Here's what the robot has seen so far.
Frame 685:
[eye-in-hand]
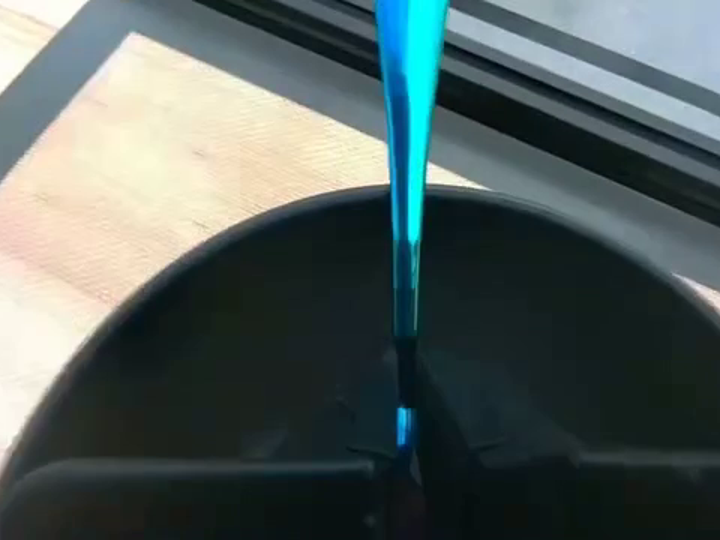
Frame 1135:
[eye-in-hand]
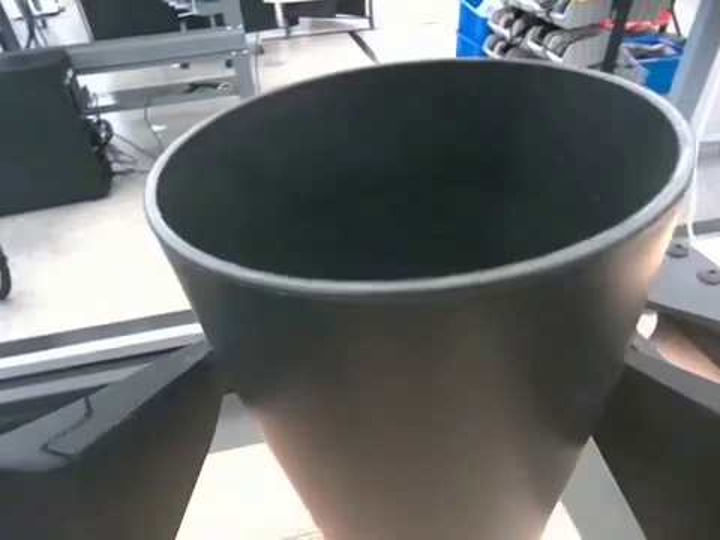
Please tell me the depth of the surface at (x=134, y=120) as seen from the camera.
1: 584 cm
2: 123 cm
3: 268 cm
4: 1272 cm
3
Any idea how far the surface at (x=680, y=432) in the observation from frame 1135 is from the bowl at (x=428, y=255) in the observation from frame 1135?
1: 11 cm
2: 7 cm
2
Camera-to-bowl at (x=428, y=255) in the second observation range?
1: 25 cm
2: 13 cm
2
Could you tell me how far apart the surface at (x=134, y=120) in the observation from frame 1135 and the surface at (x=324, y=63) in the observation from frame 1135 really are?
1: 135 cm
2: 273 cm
1
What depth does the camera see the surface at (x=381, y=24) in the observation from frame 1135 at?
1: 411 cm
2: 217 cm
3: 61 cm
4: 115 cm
1
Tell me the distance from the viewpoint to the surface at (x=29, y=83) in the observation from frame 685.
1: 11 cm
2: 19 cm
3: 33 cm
2
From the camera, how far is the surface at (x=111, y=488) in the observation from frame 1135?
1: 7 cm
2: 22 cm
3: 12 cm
1
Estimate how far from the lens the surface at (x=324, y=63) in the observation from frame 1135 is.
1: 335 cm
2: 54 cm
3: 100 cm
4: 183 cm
1
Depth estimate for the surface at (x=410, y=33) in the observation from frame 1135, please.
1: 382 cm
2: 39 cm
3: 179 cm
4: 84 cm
1
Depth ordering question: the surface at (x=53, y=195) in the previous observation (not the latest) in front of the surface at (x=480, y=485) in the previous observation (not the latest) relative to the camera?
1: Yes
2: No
2
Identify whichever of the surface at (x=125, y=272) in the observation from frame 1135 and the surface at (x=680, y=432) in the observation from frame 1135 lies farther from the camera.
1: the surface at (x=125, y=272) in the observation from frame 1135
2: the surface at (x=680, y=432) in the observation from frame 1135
1
